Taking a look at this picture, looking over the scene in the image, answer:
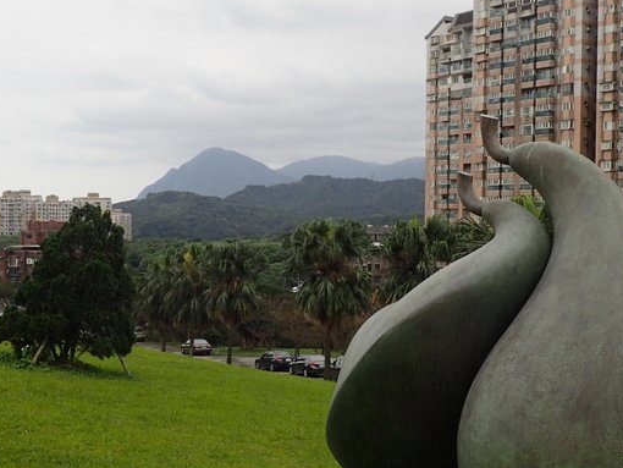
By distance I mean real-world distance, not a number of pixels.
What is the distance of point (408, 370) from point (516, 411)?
38.1 inches

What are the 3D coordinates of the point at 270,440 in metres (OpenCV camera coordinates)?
(-0.73, 3.65, 13.82)

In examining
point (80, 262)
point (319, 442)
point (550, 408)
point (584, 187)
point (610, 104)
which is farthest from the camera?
point (610, 104)

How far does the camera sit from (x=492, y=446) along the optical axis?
4.39 m

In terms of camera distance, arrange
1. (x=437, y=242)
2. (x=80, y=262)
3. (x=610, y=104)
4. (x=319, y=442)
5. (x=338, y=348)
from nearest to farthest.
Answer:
(x=319, y=442)
(x=80, y=262)
(x=437, y=242)
(x=338, y=348)
(x=610, y=104)

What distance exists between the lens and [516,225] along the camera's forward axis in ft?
17.9

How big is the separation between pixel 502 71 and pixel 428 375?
198 ft

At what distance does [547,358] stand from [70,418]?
1058 cm

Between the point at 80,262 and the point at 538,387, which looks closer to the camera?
the point at 538,387

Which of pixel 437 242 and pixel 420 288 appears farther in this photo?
pixel 437 242

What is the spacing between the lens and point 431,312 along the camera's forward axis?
5115mm

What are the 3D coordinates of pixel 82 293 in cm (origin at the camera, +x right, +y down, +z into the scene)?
(-553, 145, 1867)

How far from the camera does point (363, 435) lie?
543cm

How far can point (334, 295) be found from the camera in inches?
1022

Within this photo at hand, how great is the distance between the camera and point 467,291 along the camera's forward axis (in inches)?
201

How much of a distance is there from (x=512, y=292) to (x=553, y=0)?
193 feet

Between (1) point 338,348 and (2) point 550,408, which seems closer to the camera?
(2) point 550,408

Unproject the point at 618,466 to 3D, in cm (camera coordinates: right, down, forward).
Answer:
(150, 114, 395)

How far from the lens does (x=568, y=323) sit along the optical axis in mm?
4418

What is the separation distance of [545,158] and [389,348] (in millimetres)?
1619

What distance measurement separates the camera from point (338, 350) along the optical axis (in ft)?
153

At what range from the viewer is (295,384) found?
22.8 metres

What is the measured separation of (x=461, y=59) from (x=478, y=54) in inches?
125
